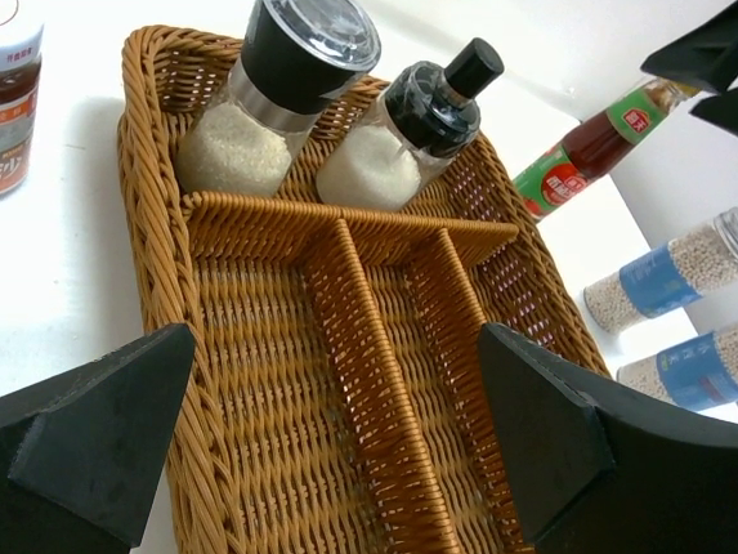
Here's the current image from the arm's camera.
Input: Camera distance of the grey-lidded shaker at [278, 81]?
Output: 22.7cm
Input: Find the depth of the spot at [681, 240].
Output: 46.0cm
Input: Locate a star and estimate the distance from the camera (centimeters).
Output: I can't spot any star.
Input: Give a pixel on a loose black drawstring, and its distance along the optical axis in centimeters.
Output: This photo doesn't show any loose black drawstring.
